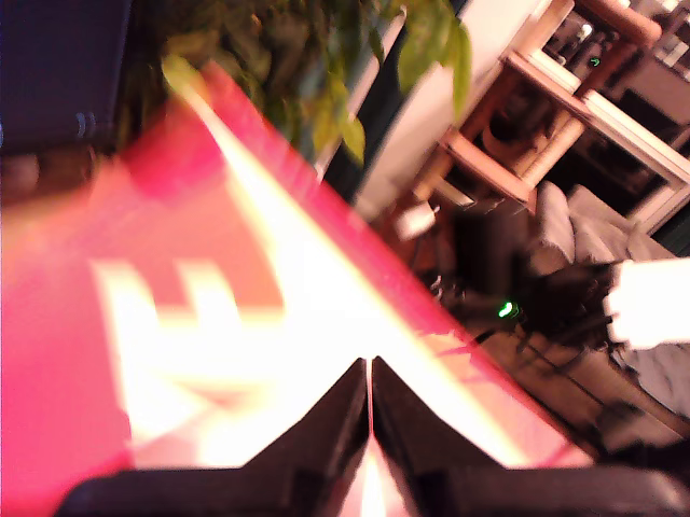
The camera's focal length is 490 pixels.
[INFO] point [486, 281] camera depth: 0.426 metres
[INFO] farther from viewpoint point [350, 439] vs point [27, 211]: point [27, 211]
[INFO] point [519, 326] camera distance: 0.438 metres
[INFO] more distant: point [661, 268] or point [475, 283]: point [475, 283]
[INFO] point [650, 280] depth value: 0.370 metres
